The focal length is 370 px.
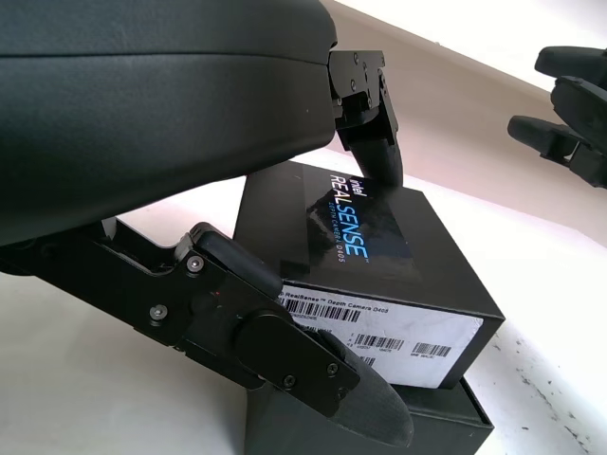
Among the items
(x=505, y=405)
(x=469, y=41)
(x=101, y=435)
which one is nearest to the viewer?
(x=101, y=435)

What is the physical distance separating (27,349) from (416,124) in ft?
1.834

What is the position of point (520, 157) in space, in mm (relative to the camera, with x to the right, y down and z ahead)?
(376, -115, 637)

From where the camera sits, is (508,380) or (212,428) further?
(508,380)

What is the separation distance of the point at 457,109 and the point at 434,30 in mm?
123

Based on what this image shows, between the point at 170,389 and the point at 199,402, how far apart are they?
1.4cm

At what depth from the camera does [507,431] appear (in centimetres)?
21.3

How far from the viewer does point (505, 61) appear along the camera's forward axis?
1.836 ft

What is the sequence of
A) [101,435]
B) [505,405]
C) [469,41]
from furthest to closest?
[469,41] > [505,405] > [101,435]

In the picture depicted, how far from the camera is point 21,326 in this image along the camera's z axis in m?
0.155

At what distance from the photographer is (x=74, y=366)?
0.488 ft

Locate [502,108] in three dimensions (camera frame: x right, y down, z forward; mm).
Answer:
(320, -186, 591)

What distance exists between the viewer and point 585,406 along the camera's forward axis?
26.8cm

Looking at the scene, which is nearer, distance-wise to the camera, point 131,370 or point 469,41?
point 131,370

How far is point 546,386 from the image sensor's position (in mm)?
271

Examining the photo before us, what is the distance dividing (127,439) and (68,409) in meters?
0.024

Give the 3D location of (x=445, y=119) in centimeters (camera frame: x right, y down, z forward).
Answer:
(22.5, -16.5, 58.3)

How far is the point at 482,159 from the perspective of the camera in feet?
2.057

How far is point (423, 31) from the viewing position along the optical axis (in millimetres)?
520

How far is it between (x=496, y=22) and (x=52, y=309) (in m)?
0.629

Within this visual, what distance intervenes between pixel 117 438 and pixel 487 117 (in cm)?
63.9

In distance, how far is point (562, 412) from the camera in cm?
24.9

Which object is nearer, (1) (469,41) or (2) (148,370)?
(2) (148,370)
